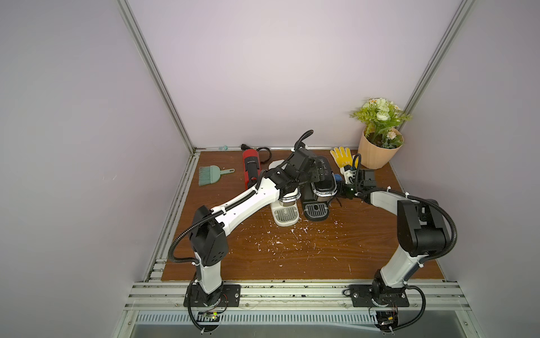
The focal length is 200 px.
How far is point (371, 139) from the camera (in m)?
1.063
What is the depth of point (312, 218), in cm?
92.8
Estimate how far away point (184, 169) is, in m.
1.216
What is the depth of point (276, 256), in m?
0.842
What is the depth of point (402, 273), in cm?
57.6
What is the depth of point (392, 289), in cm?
63.4
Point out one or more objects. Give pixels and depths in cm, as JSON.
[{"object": "black power cord", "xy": [243, 146], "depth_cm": 124.6}, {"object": "potted artificial plant", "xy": [382, 136], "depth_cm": 105.4}, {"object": "red coffee machine", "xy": [252, 161], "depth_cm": 91.3}]
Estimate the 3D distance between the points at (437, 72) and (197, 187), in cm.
123.5
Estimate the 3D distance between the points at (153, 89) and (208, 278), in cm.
84.3
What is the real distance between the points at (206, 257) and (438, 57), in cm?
111.1
